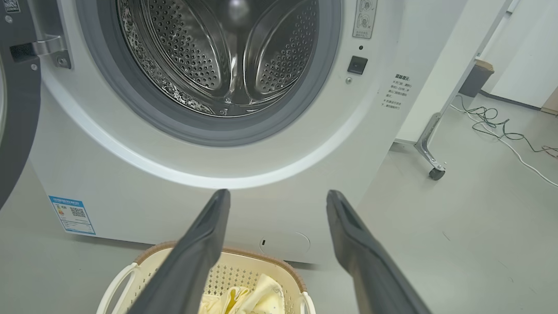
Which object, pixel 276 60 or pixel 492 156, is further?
pixel 492 156

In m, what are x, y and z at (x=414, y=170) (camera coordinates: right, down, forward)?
(0.596, 0.060, 1.117)

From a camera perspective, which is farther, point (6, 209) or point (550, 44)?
point (550, 44)

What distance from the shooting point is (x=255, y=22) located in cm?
60.7

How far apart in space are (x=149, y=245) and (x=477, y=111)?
2676 mm

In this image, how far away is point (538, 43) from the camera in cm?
264.0

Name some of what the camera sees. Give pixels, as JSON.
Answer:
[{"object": "drum", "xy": [226, 48]}]

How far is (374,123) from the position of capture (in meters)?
0.38

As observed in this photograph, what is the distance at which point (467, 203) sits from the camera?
3.255ft

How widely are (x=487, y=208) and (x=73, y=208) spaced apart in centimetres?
133.0

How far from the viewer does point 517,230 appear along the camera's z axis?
2.983ft

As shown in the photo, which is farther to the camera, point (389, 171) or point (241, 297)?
point (389, 171)

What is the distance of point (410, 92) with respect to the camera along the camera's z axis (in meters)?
0.35

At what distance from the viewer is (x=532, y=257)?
2.643 feet

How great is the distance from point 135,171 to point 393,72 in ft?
1.39

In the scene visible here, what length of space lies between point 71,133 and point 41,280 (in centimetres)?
31.7

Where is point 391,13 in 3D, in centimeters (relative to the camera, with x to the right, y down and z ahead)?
(13.4, -17.2, 30.2)

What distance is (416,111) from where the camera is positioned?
109.6 cm
